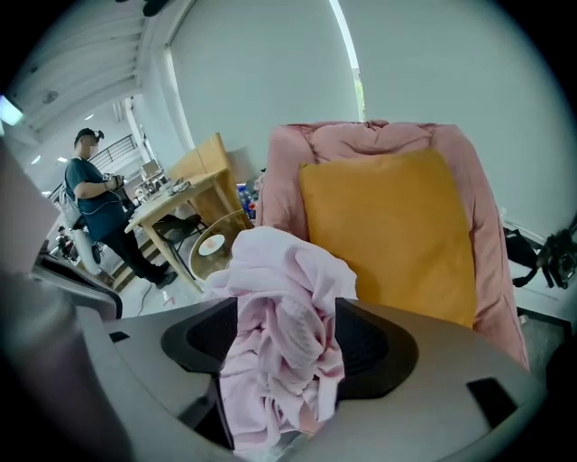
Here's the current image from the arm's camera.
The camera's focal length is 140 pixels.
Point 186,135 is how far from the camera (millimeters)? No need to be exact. 1203 mm
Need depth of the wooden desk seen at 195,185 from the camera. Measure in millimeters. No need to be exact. 759 mm
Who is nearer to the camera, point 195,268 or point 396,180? Point 396,180
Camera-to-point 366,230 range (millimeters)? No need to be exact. 217 mm
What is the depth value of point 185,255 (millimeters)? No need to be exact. 1352 mm
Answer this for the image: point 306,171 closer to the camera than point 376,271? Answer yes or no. No
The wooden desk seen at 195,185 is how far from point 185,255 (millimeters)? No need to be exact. 1014 mm
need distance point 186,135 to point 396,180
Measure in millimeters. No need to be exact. 2017 mm
